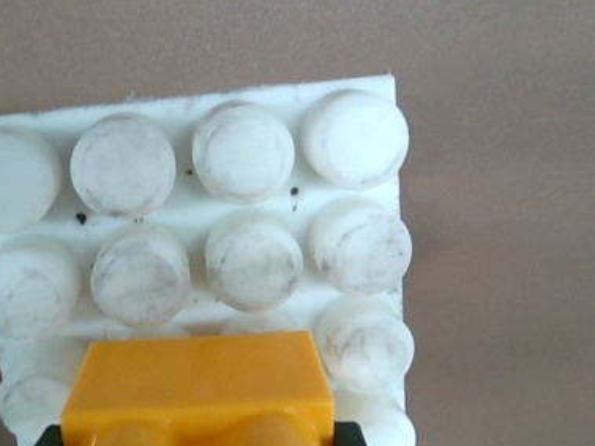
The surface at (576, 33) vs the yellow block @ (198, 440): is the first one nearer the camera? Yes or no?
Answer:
No.
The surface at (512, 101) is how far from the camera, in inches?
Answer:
7.7 in.
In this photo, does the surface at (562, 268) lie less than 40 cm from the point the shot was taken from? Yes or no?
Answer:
Yes.
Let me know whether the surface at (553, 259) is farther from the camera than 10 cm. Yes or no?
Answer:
Yes.
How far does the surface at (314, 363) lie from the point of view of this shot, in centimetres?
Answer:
15.6 cm.
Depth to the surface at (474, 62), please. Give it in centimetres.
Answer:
19.0 cm.
